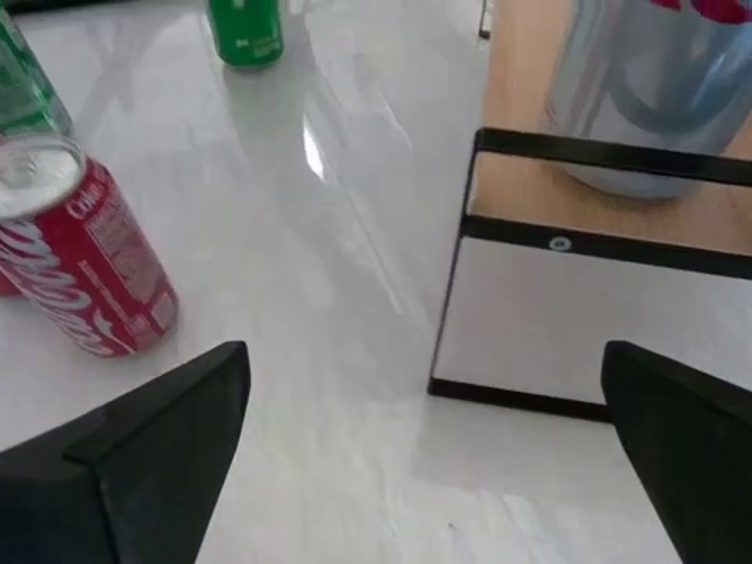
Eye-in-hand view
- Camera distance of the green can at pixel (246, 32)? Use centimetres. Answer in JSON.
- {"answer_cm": 45.2}
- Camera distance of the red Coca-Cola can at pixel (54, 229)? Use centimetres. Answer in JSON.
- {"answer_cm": 22.0}
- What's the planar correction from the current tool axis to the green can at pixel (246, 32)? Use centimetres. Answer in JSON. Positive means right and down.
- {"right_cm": -13.7, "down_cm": -10.6}
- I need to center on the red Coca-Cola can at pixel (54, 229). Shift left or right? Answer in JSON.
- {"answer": "left"}
